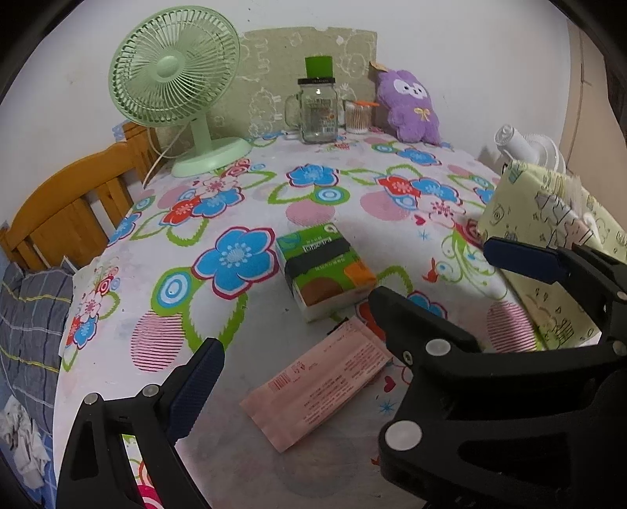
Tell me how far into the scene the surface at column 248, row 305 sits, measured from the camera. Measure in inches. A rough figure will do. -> 7 in.
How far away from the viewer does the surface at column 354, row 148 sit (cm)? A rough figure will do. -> 41 cm.
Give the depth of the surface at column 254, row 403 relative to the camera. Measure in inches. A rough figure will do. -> 5 in.
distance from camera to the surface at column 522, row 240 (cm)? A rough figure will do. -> 15 cm.
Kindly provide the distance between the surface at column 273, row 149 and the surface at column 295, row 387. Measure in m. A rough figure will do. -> 0.43 m.
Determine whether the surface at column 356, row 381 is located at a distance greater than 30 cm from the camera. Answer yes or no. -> No.
